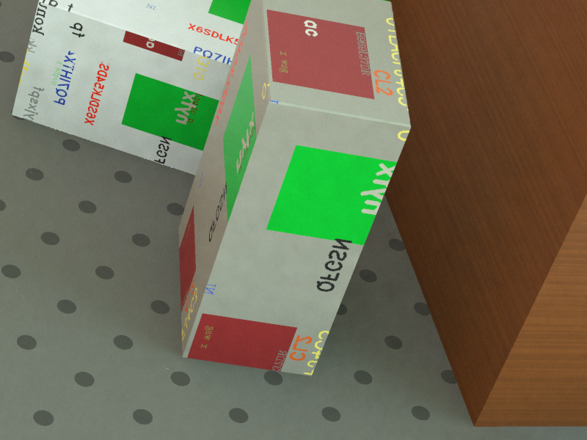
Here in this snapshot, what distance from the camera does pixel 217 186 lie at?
3.318 feet

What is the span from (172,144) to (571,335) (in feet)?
0.806

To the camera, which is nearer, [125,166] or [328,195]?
[328,195]

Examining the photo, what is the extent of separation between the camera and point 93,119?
44.20 inches

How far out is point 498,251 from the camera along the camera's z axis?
1031 millimetres

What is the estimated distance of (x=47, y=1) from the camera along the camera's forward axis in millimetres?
1081

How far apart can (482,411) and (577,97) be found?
0.176 metres

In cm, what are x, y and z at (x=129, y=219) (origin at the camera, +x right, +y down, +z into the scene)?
(-8.6, 0.0, 109.5)

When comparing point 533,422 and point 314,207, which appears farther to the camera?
point 533,422

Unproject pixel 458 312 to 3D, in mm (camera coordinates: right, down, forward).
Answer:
(84, 47, 1072)

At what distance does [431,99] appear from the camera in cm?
111.3

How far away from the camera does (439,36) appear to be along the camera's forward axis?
1.105 m

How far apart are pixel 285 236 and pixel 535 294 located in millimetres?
122

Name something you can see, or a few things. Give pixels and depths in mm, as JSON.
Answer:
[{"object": "box", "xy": [290, 180], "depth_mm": 957}]

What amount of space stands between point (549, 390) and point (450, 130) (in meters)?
0.146

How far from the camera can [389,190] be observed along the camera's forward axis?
116.1 cm

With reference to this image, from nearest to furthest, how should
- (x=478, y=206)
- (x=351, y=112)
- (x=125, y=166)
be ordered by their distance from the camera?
1. (x=351, y=112)
2. (x=478, y=206)
3. (x=125, y=166)

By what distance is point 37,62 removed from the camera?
110.6cm
